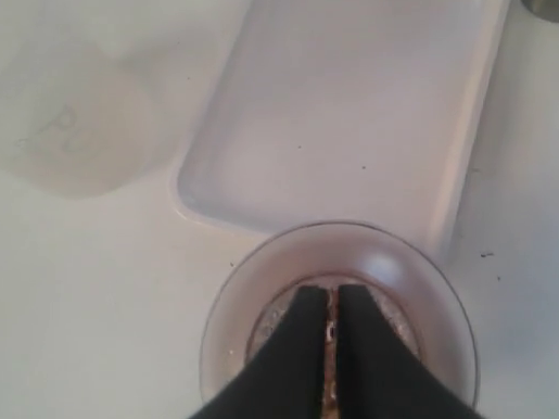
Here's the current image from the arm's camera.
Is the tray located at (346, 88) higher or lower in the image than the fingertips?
Higher
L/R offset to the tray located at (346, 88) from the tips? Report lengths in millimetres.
15 millimetres to the right
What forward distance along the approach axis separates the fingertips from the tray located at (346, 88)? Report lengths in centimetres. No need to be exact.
Approx. 26 centimetres
